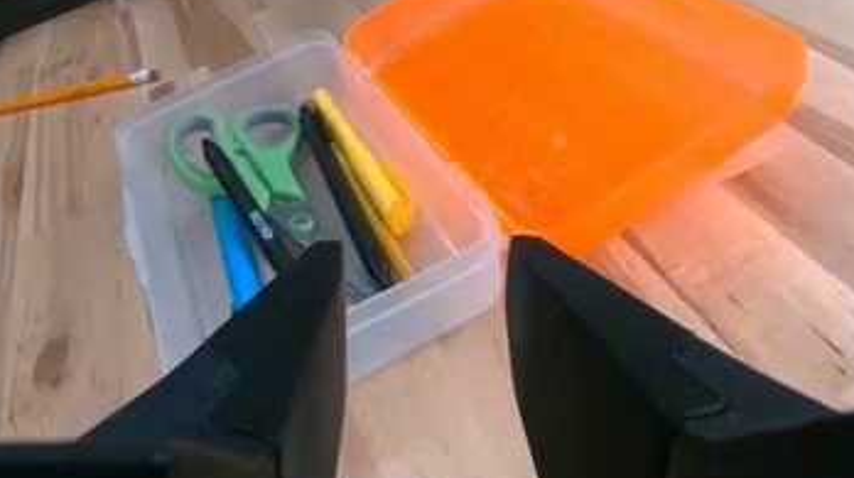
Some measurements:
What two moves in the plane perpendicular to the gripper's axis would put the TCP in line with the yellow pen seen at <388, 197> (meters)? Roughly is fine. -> Shift 0.01 m right and 0.09 m down.
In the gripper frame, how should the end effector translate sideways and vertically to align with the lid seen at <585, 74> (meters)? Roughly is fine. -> Move the gripper 0.11 m right and 0.06 m down.
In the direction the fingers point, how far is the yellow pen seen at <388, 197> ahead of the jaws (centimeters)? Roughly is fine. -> Close to 22 cm.
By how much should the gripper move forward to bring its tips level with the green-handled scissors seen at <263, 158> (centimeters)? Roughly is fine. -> Approx. 27 cm.
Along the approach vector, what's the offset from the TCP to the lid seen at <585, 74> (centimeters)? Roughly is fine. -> Close to 28 cm.
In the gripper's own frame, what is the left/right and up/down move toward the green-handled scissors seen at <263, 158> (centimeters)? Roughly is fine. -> Shift 5 cm left and 10 cm down.
